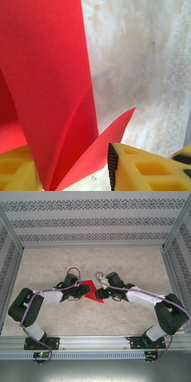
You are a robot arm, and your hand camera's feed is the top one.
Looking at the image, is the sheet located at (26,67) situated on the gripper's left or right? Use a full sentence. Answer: Aligning the TCP with the sheet located at (26,67) requires a shift to the left.
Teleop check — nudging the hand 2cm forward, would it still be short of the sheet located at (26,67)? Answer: Yes.
